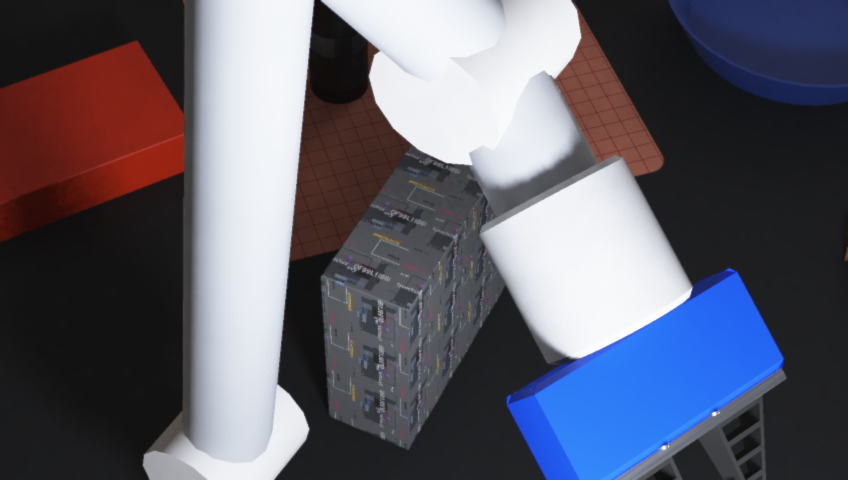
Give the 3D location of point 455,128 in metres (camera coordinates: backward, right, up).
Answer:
(-0.743, 0.014, 0.050)

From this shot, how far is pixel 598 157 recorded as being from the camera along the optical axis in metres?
1.34

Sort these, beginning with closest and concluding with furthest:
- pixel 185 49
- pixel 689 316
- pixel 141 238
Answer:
1. pixel 185 49
2. pixel 689 316
3. pixel 141 238

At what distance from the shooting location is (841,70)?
55.17 inches

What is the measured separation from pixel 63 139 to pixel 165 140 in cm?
7.9

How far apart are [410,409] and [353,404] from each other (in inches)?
1.84

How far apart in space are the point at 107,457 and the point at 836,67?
69.0 centimetres

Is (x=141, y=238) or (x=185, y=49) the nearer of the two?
(x=185, y=49)

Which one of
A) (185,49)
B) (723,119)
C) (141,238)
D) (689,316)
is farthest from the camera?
(723,119)

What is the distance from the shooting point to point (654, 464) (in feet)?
2.41

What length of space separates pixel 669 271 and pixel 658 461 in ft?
0.28

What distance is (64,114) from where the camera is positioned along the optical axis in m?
1.31

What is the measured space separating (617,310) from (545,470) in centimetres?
7.8

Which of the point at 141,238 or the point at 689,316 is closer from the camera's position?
the point at 689,316

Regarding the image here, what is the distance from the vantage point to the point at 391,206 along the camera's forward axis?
1.09 meters

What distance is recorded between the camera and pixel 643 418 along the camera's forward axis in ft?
2.41

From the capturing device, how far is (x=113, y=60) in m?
1.35

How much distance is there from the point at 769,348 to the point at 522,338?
0.46 m

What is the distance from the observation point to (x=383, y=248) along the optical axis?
1.07m

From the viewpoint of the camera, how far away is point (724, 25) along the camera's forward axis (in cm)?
143.5

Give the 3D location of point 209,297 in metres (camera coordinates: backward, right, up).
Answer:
(-0.821, -0.106, -0.029)

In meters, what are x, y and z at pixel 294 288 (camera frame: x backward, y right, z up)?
(-1.252, -0.098, -0.037)

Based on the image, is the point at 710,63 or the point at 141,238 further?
the point at 710,63
